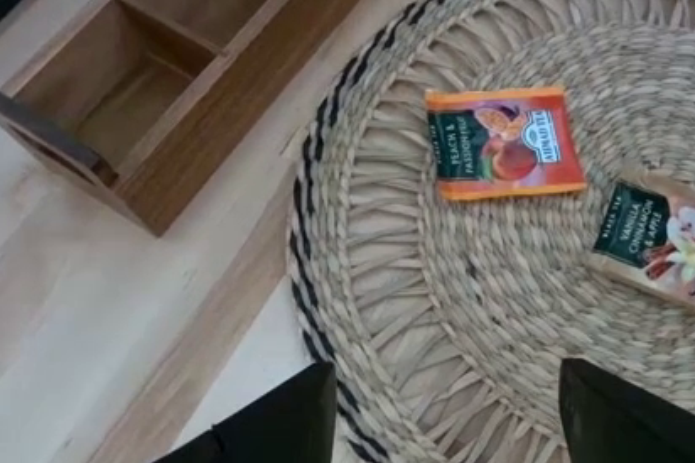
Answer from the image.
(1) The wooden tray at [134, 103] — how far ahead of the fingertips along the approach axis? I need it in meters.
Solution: The wooden tray at [134, 103]: 0.205 m.
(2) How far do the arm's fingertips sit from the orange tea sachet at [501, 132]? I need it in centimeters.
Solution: Approximately 20.4 cm.
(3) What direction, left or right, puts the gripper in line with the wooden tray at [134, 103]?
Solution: The answer is left.
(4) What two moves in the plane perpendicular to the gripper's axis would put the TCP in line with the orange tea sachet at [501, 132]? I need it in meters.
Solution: Go 0.041 m right and 0.037 m up.
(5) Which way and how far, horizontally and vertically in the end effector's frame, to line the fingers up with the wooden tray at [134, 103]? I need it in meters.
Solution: Move 0.151 m left and 0.051 m up.
